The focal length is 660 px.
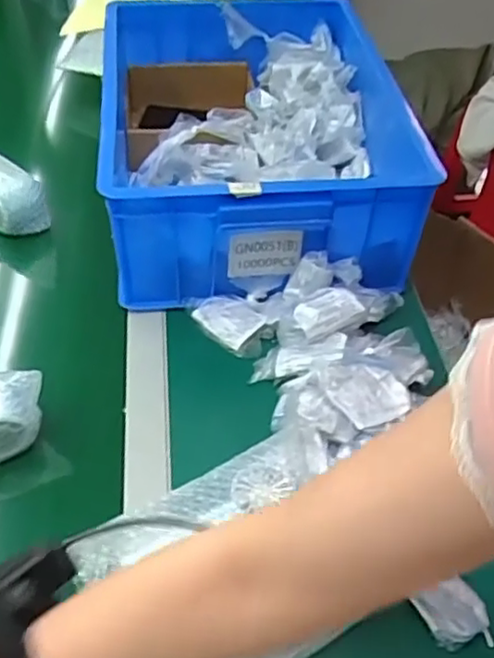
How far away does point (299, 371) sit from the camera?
648mm

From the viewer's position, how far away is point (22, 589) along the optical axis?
0.356m

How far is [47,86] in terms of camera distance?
67.89 inches

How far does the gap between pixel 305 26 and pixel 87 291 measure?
1.587 ft

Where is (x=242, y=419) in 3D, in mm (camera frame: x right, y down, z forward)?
(-4, 92, 663)

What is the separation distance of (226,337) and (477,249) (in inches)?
37.12

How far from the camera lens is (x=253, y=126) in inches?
33.45

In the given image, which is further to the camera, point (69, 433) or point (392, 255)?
point (69, 433)

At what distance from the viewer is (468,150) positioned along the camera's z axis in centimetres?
141.0

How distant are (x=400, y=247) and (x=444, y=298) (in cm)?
90.4

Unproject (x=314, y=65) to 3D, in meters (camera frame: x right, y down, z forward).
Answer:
(0.090, -0.349, 0.891)

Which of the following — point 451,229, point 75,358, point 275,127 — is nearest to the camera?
point 275,127

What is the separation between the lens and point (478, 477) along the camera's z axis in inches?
9.38

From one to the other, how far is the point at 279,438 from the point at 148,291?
259mm

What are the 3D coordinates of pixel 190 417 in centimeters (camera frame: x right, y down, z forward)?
(-5.9, 9.2, 67.2)

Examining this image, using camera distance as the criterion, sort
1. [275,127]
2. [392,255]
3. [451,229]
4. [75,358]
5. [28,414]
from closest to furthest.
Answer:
1. [28,414]
2. [392,255]
3. [275,127]
4. [75,358]
5. [451,229]

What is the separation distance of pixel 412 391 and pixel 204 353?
221 mm

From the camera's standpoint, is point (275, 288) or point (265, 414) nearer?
point (265, 414)

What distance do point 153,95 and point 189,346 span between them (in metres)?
0.473

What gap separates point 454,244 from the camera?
4.747 feet

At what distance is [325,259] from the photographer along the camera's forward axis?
688 millimetres

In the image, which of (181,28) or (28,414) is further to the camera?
(181,28)

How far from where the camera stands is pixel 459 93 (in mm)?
1822
